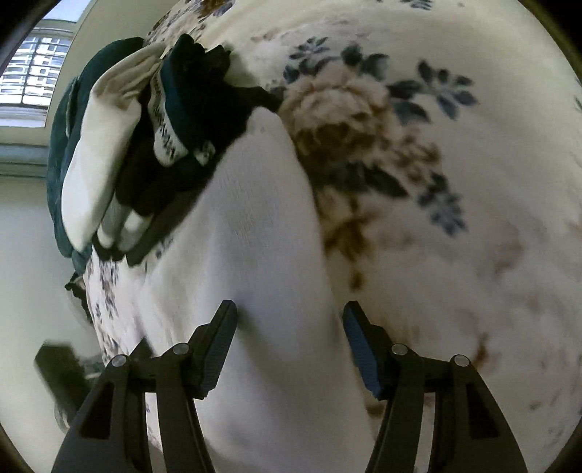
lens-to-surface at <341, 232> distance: 11.0 cm.
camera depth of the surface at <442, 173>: 7.9 cm.
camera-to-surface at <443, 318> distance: 7.9 cm.
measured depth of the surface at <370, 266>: 10.1 cm.
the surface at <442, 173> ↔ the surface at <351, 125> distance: 5.3 cm.
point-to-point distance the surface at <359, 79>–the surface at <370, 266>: 10.2 cm.
